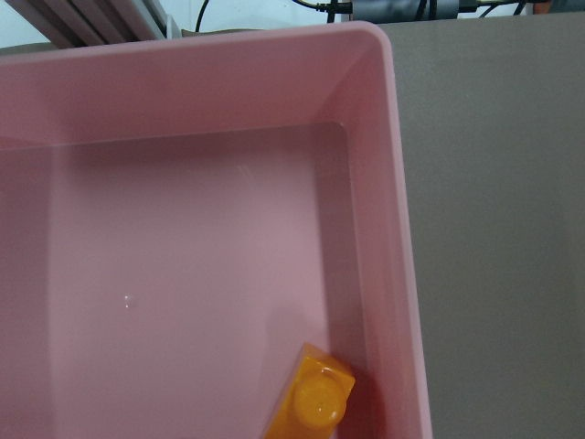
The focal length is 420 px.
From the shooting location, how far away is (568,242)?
10.82 inches

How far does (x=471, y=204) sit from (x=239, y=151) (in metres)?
0.159

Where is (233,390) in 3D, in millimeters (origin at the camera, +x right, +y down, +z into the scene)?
(-38, 110, 271)

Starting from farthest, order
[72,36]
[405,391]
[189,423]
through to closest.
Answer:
[189,423]
[72,36]
[405,391]

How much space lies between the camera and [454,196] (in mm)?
281

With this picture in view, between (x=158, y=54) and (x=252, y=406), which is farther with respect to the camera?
(x=252, y=406)

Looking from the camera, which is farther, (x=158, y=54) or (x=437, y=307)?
(x=437, y=307)

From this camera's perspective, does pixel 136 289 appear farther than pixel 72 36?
Yes

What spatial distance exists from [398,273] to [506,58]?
196 mm

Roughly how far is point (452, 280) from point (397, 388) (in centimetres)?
9.6

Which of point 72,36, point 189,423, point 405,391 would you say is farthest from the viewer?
point 189,423

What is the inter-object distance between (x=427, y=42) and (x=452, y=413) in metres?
0.247

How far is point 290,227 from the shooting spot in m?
0.281

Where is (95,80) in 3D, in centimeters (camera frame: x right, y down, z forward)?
(-10.0, -7.0, 21.4)

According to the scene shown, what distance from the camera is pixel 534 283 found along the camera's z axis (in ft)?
0.895

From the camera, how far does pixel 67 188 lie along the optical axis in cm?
29.0

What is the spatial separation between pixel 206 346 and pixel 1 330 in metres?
0.138

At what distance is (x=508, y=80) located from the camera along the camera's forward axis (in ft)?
0.946

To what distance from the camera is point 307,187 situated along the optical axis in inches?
11.17

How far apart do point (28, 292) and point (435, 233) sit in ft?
0.899

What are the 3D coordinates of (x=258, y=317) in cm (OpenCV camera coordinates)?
(-2.3, 6.5, 27.5)

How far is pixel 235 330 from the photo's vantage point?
0.902ft

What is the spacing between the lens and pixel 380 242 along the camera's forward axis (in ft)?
0.718
